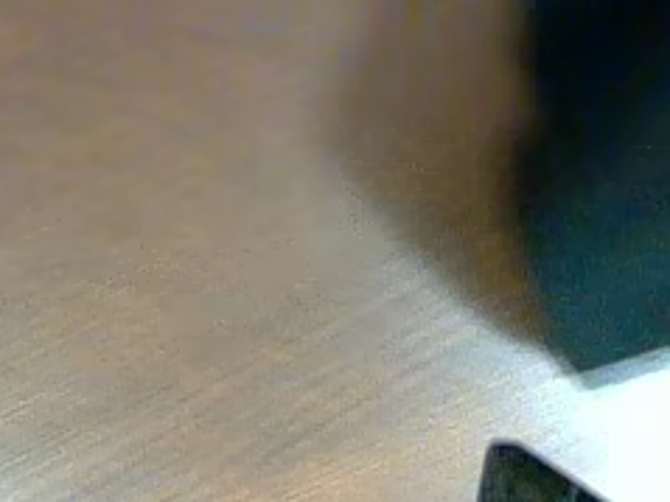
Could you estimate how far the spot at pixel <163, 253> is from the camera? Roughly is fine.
255 millimeters

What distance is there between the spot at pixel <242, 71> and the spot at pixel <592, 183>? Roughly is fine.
99 millimeters

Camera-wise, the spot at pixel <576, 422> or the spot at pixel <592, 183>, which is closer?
The spot at pixel <592, 183>

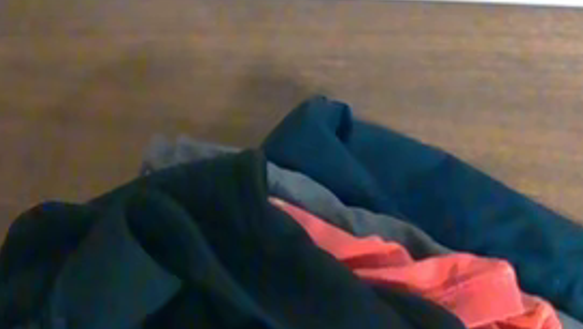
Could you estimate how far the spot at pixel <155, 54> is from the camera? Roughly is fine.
455 millimeters

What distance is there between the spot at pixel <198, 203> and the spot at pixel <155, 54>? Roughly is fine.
217 millimeters

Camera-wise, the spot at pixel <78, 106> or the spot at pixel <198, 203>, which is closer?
The spot at pixel <198, 203>

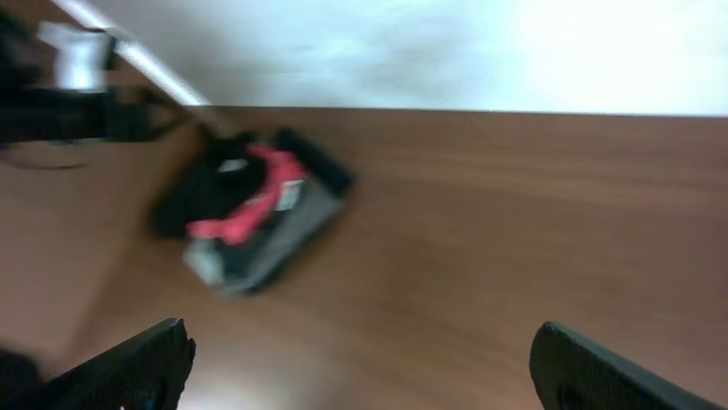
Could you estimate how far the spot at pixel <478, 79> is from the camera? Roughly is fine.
598 millimeters

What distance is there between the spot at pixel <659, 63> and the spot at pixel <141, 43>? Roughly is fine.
1045 millimeters

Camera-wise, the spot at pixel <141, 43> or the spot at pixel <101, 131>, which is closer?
The spot at pixel <101, 131>

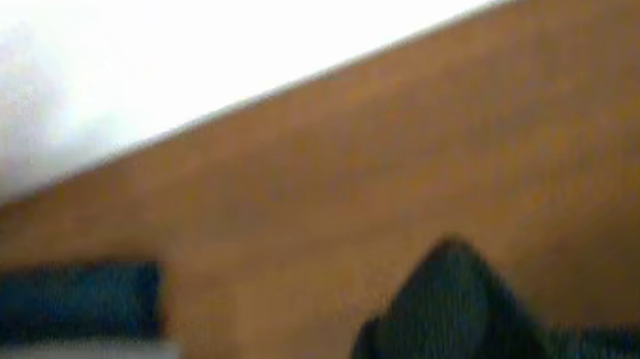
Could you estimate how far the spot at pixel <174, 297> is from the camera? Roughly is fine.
405 millimeters

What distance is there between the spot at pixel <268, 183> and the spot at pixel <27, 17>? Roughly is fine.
160 millimeters

